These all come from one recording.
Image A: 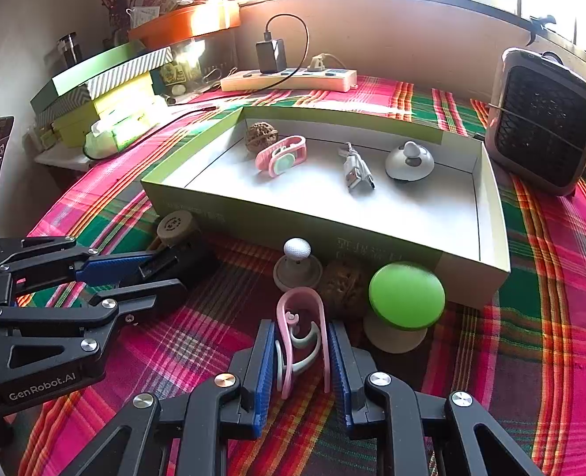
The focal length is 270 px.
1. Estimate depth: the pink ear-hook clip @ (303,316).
120 millimetres
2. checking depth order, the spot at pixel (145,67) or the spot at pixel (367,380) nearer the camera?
the spot at pixel (367,380)
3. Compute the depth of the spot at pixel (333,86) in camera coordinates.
387 millimetres
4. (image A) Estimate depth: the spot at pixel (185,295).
141 millimetres
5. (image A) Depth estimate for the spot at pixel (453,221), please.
166 millimetres
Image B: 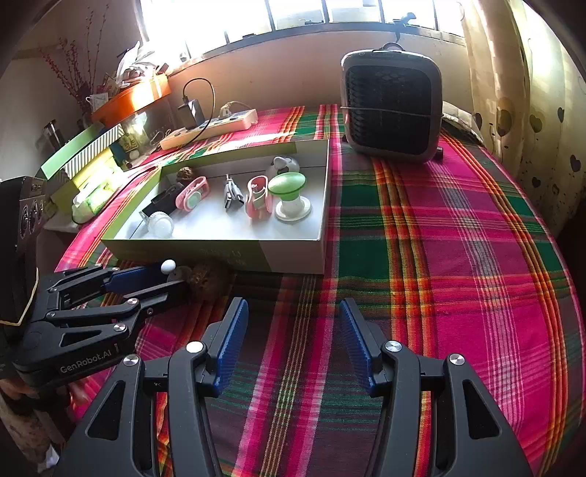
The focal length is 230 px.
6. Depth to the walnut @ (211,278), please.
146 millimetres
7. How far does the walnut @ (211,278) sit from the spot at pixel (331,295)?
82 millimetres
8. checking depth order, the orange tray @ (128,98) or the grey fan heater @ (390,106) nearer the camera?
the grey fan heater
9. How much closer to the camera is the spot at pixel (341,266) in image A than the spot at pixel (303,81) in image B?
342 millimetres
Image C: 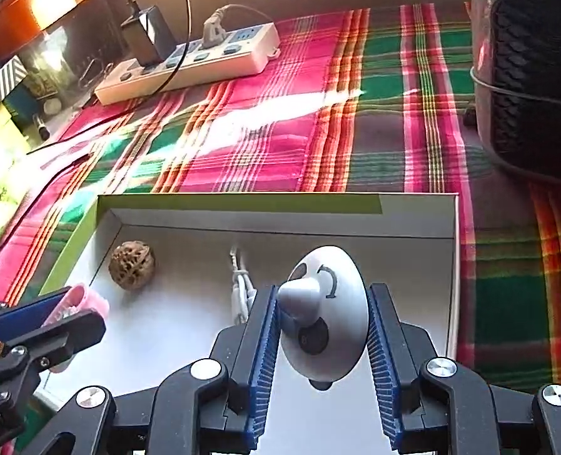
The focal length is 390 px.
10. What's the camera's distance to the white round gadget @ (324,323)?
108 millimetres
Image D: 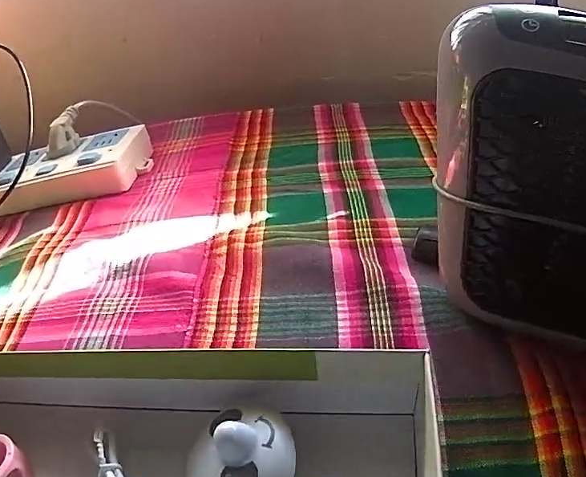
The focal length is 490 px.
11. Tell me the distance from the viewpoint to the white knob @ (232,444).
142 millimetres
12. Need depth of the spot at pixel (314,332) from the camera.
215 millimetres
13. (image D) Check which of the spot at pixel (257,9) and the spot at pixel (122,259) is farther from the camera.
the spot at pixel (257,9)
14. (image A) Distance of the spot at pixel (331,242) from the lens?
134 millimetres
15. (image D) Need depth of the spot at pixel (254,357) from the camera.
162 millimetres
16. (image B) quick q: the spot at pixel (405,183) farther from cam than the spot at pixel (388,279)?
yes
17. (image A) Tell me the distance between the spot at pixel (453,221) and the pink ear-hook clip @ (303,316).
127 millimetres
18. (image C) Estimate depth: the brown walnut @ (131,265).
222 millimetres
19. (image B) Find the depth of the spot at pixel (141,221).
249 millimetres
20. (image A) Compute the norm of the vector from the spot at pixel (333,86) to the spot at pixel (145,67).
360 millimetres
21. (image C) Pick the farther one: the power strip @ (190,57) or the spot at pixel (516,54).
the power strip @ (190,57)
